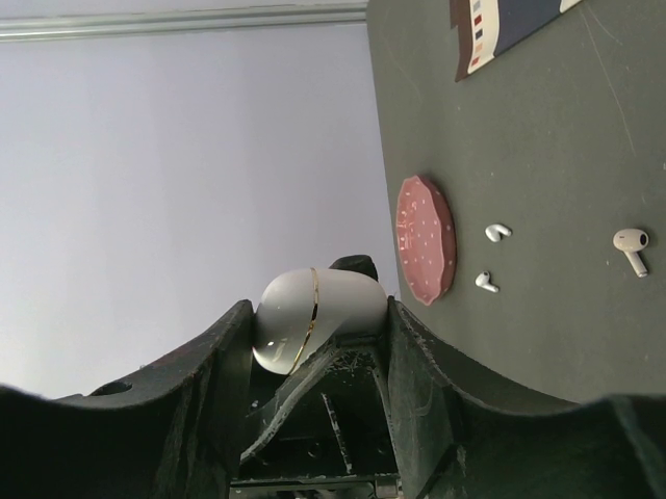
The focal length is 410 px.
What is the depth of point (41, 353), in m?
0.798
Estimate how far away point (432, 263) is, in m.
0.611
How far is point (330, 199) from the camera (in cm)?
86.8
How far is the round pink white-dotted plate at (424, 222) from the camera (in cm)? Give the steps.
Physical size ≈ 18.3 cm
Opposite edges: (417, 175), (434, 300)
Size in pixels = √((434 - 417)² + (300 - 175)²) = 126 px
Depth = focal length × physical size / size in pixels = 410 × 18.3 / 126 = 59.5 cm
